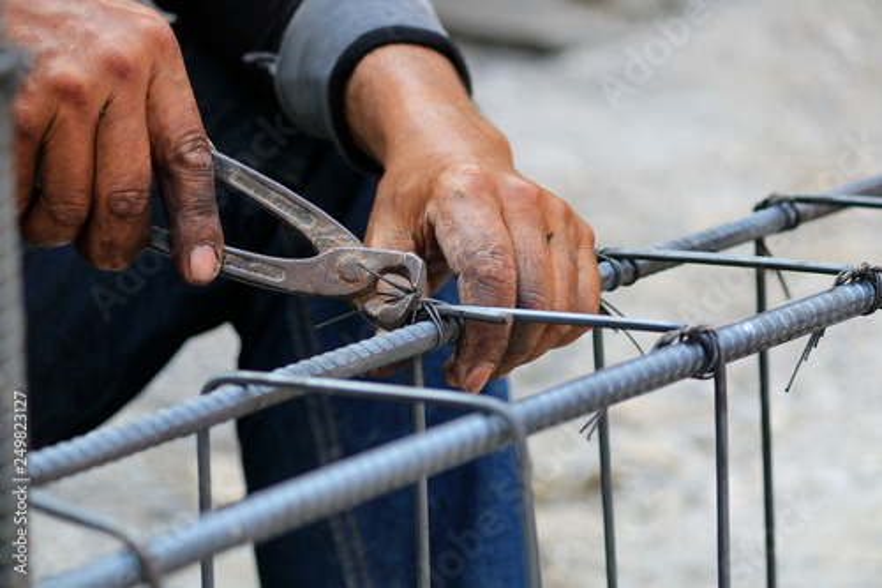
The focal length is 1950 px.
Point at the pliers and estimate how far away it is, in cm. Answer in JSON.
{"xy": [328, 260], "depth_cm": 113.6}
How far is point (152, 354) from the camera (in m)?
1.49
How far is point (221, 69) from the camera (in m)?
1.46
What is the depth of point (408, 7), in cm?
136.8
